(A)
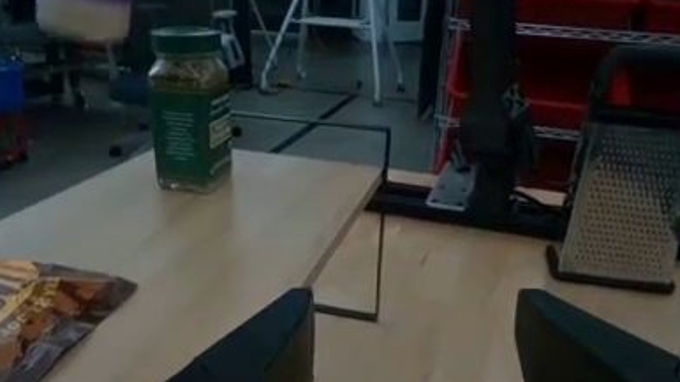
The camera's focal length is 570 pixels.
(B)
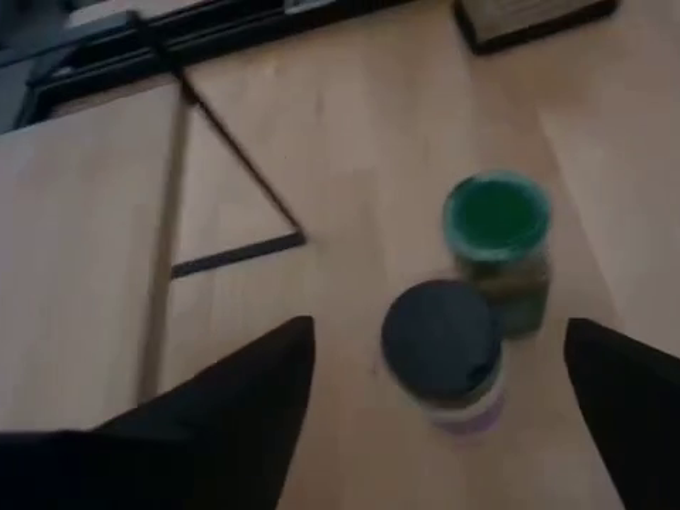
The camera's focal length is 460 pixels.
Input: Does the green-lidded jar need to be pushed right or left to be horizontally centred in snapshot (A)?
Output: Right
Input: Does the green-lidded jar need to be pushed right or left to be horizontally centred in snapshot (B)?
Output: Left
